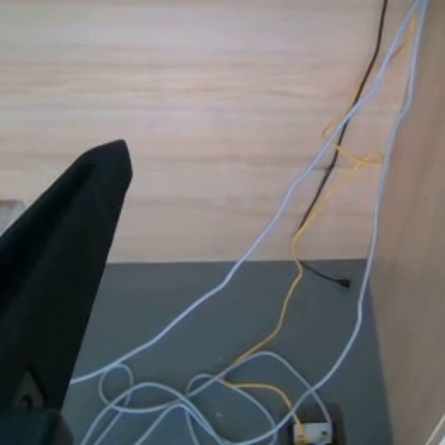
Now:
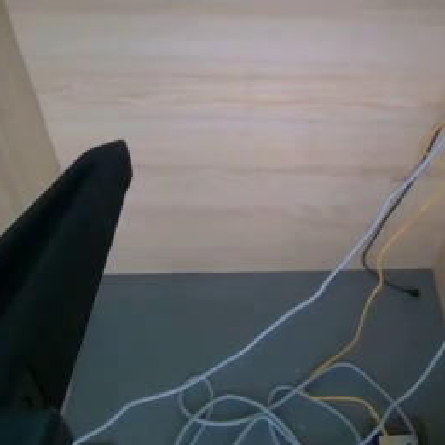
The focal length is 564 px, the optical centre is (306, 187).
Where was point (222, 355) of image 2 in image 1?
[145, 342]
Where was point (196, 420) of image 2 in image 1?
[113, 406]
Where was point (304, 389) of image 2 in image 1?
[223, 377]
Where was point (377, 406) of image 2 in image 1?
[291, 394]
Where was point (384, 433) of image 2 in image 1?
[297, 421]
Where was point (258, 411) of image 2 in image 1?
[175, 399]
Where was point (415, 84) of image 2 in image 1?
[316, 71]
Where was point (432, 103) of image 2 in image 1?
[337, 91]
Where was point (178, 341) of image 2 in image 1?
[103, 328]
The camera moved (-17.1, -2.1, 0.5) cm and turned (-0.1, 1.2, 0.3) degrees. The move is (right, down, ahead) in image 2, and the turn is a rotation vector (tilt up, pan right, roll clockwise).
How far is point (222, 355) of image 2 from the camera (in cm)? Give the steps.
Same point in image 1: (145, 342)
Lens distortion: small
Corrected for the turn = (145, 342) rotated by (0.1, -1.2, -0.3) degrees = (133, 343)
Shift in x = 133 − 222 = -89 px
Pixels from centre = 133 − 306 = -173 px
Depth = (focal length × move right − pixels from centre × move ahead) / shift = (564 × (-17.1) − (-173) × 0.5) / (-89) = (-9644.4 − (-86.5)) / (-89) = -9557.9 / (-89) = 107.4 cm
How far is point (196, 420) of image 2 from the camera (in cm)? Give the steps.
Same point in image 1: (113, 406)
Lens distortion: small
Corrected for the turn = (113, 406) rotated by (0.1, -1.2, -0.3) degrees = (101, 408)
Shift in x = 101 − 196 = -95 px
Pixels from centre = 101 − 306 = -205 px
Depth = (focal length × move right − pixels from centre × move ahead) / shift = (564 × (-17.1) − (-205) × 0.5) / (-95) = (-9644.4 − (-102.5)) / (-95) = -9541.9 / (-95) = 100.4 cm
